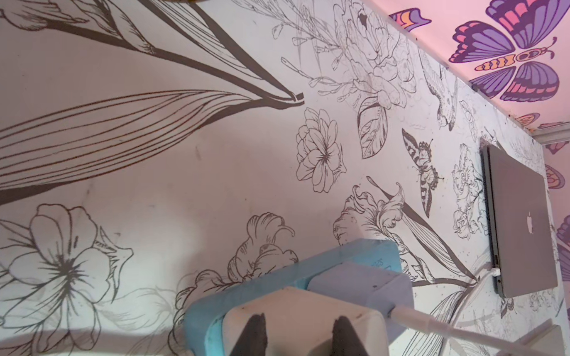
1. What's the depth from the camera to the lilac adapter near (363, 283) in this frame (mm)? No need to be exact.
approx. 146 millimeters
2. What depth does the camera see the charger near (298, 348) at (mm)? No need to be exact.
approx. 94 millimeters
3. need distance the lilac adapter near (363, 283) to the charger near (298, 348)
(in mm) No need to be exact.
approx. 63 millimeters
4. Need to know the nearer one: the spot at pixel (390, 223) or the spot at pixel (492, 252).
the spot at pixel (390, 223)
